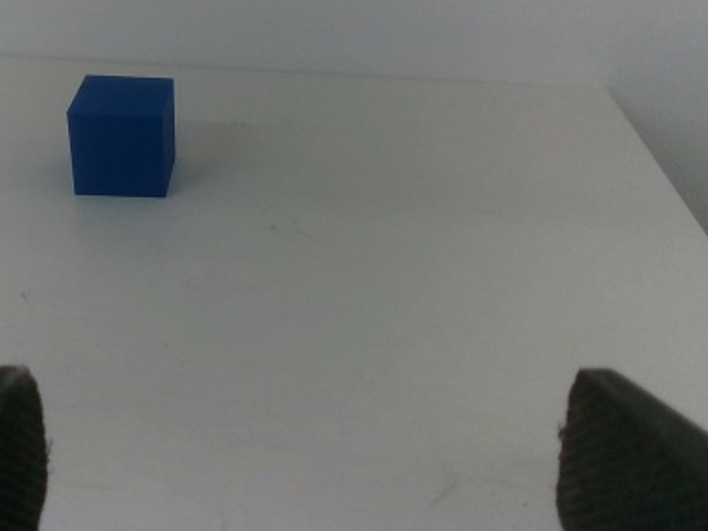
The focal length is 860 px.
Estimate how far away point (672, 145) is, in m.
0.654
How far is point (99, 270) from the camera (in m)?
0.412
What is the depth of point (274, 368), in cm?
35.5
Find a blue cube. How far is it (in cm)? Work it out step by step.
Position in the image: (120, 110)
Opposite edges: (121, 76), (121, 194)
Span in pixels = 194 - 76 = 118 px
Real span ~ 6.7 cm
Depth = focal length * real span / span in pixels = 860 * 6.7 / 118 = 48.8 cm
